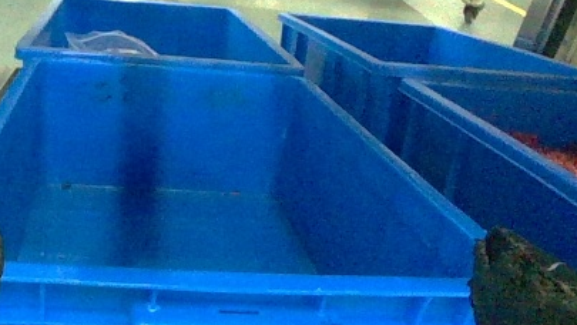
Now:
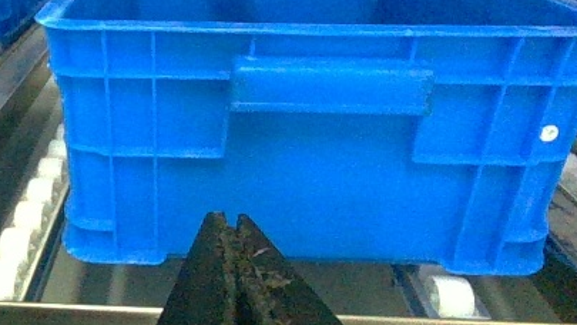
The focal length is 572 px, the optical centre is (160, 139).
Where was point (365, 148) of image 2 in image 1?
out of view
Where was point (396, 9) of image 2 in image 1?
[304, 155]
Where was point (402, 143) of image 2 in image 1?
out of view
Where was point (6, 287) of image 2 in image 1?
out of view
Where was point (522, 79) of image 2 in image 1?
out of view
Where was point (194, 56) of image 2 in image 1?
[88, 304]
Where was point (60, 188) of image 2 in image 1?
out of view
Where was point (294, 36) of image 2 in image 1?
[199, 291]
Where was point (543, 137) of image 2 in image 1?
out of view
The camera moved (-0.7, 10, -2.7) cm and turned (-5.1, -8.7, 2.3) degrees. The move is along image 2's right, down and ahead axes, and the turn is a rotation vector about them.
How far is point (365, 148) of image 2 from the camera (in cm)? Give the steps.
Match in image 1: out of view, so can't triangulate
Depth by eye ≈ 33.1 cm
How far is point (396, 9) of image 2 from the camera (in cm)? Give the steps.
Match in image 1: (304, 155)
Lens distortion: small
With the camera's turn undone = (304, 155) rotated by (5.1, 8.7, -2.3) degrees = (401, 96)
Disparity in y = 96 − 9 = 87 px
Pixels from centre = 96 − 139 = -43 px
Depth = (focal length × move down − pixels from centre × move ahead) / disparity = (572 × 10 − (-43) × (-2.7)) / 87 = (5720 − 116.1) / 87 = 5603.9 / 87 = 64.4 cm
